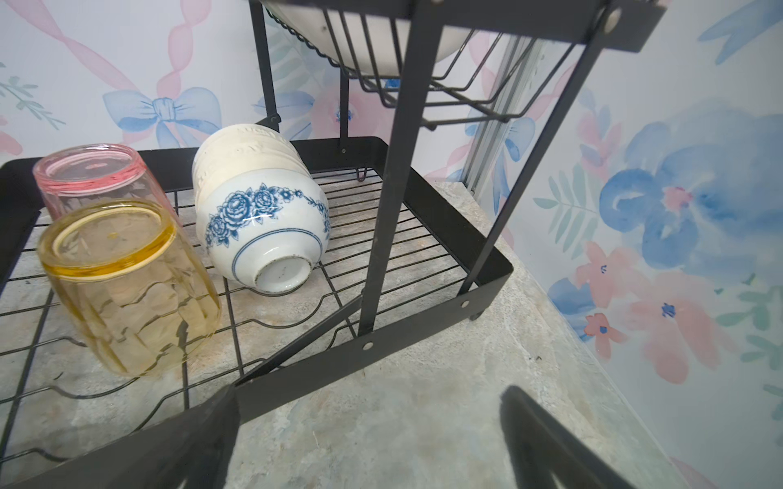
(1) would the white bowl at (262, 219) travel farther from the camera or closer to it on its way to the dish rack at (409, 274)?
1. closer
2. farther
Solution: 2. farther
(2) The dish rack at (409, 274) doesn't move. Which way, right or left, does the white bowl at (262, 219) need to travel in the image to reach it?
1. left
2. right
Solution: 2. right
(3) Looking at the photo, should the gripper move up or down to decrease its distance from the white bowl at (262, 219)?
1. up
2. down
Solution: 1. up
